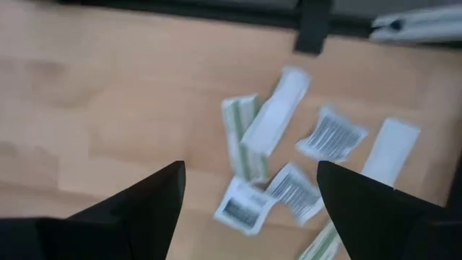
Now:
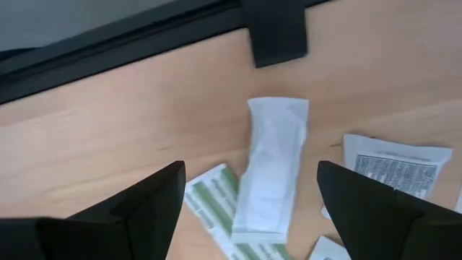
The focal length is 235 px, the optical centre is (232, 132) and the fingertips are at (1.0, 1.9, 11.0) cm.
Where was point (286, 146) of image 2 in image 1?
[291, 98]
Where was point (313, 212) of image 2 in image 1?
[291, 144]
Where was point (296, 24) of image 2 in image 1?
[321, 37]
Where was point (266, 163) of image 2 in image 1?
[278, 103]
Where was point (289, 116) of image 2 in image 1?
[299, 82]
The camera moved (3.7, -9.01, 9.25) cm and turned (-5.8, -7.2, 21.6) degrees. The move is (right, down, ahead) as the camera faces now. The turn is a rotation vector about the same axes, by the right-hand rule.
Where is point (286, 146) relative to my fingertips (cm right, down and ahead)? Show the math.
Match in image 1: (291, 98)
Lens distortion: small
Without the rotation = (291, 98) rotated by (5.8, 7.2, -21.6) degrees = (302, 46)
Shift in y = 46 − 146 = -100 px
Pixels from centre = 46 − 132 = -86 px
Depth = (focal length × move down − pixels from centre × move ahead) ÷ shift = (235 × (-9.01) − (-86) × 9.25) ÷ (-100) = (-2117.35 − (-795.5)) ÷ (-100) = -1321.85 ÷ (-100) = 13.2 cm
Right of the camera = (x − centre x) × depth ÷ focal length = (286 − 232) × 13.2 ÷ 235 = 3.0 cm
Down from the camera = (y − centre y) × depth ÷ focal length = (146 − 132) × 13.2 ÷ 235 = 0.8 cm
Offset = (right, down, depth) − fingertips = (3.0, 0.8, 13.2) − (1.0, 1.9, 11.0) = (2.0, -1.1, 2.2) cm
Is that point where the fingertips would close? no
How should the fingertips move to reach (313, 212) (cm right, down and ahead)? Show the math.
Match in image 1: (291, 144)
Lens distortion: small
Without the rotation = (291, 144) rotated by (5.8, 7.2, -21.6) degrees = (319, 91)
Shift in y = 91 − 212 = -121 px
Pixels from centre = 91 − 132 = -41 px
Depth = (focal length × move down − pixels from centre × move ahead) ÷ shift = (235 × (-9.01) − (-41) × 9.25) ÷ (-121) = (-2117.35 − (-379.25)) ÷ (-121) = -1738.1 ÷ (-121) = 14.4 cm
Right of the camera = (x − centre x) × depth ÷ focal length = (313 − 232) × 14.4 ÷ 235 = 5.0 cm
Down from the camera = (y − centre y) × depth ÷ focal length = (212 − 132) × 14.4 ÷ 235 = 4.9 cm
Offset = (right, down, depth) − fingertips = (5.0, 4.9, 14.4) − (1.0, 1.9, 11.0) = (4.0, 3.0, 3.4) cm
Is that point where the fingertips would close? no
